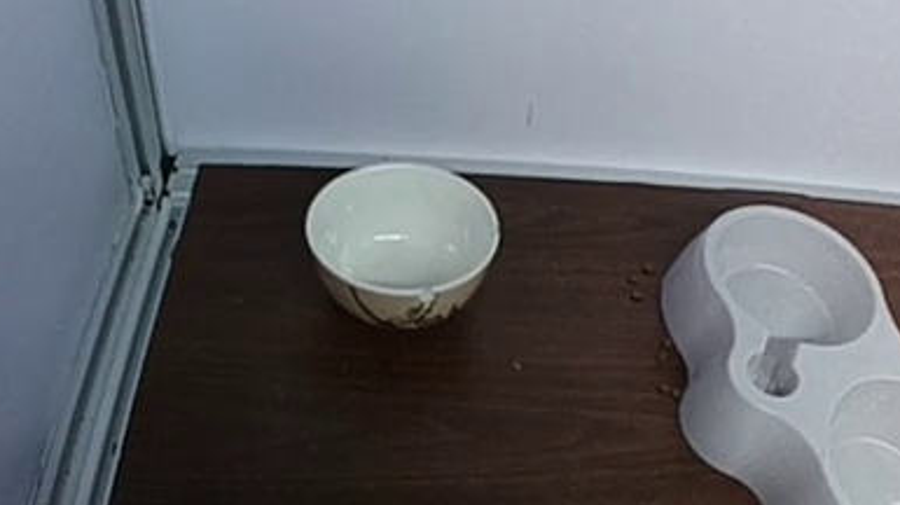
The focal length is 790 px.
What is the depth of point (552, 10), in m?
0.55
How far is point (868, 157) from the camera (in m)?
0.62
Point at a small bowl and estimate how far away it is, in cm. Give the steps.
Pixel: (405, 237)
Edge pixels: (309, 246), (496, 246)
Size in pixels = 496 - 309 = 187 px
Real size ≈ 11.3 cm
Depth = focal length * real size / size in pixels = 790 * 11.3 / 187 = 47.7 cm
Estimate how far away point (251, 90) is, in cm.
60.6
